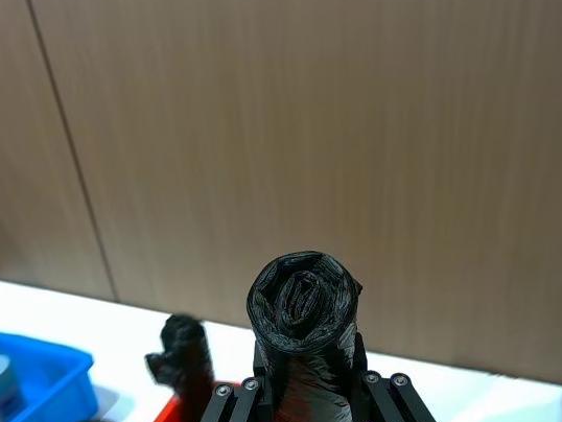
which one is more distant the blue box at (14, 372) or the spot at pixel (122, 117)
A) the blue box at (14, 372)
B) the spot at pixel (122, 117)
B) the spot at pixel (122, 117)
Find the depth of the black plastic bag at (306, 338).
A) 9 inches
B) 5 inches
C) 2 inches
B) 5 inches
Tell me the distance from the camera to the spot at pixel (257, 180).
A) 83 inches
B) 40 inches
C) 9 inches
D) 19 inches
D) 19 inches
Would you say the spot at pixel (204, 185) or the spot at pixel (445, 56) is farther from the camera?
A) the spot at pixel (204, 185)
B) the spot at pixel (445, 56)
A) the spot at pixel (204, 185)
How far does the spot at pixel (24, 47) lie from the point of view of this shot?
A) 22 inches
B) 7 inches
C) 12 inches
A) 22 inches
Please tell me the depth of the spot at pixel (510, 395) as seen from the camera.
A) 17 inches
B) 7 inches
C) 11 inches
A) 17 inches
